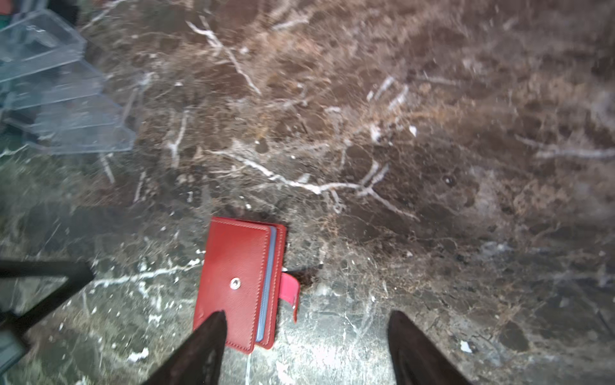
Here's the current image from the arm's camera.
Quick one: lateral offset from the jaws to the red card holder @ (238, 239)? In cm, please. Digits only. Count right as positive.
-6.5

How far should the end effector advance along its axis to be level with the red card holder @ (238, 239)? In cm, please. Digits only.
10.4

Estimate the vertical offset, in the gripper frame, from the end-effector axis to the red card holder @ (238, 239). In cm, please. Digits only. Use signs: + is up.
-3.7

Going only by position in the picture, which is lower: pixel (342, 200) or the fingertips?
the fingertips

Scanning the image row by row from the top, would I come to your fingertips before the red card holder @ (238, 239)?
no

